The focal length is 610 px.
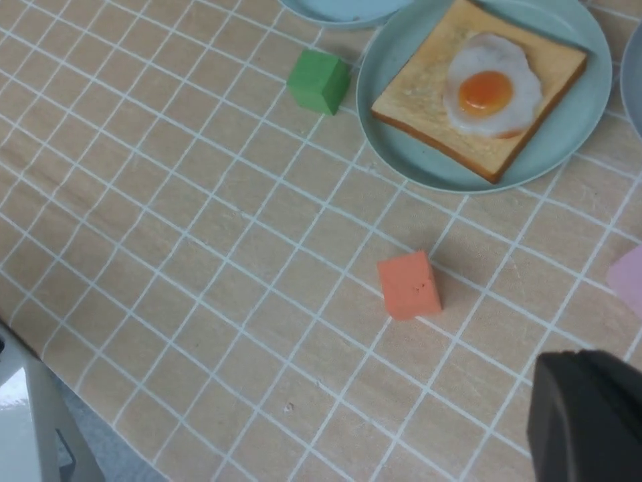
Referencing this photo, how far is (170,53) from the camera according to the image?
58.9 centimetres

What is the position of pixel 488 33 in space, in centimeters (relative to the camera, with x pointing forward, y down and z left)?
(46.5, -15.8, -12.8)

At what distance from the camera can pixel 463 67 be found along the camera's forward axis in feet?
1.509

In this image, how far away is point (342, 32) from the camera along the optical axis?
1.754 ft

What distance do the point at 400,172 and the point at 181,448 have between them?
26.2 centimetres

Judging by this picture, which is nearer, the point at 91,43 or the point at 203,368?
the point at 203,368

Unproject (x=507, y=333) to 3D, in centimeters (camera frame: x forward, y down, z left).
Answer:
(40.9, 6.2, -12.7)

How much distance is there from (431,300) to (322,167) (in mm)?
157

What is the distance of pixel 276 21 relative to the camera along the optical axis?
562 millimetres

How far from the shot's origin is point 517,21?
48.1cm

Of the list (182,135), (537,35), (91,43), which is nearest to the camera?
(537,35)

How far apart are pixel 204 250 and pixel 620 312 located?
0.315 meters

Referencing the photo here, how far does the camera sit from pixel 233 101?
0.546m

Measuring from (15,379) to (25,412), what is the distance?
0.095 ft

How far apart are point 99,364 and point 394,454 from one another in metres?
0.251

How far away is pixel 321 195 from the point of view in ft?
1.602

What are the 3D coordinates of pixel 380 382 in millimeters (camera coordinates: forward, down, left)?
(424, 100, -42)

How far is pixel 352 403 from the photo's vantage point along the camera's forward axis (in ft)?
1.397

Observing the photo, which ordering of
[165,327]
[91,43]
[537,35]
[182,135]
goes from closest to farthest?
[537,35] < [165,327] < [182,135] < [91,43]

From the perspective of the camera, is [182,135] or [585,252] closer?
[585,252]

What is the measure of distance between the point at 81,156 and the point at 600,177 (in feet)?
1.477

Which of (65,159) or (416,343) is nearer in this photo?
(416,343)

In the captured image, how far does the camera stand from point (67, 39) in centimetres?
63.9
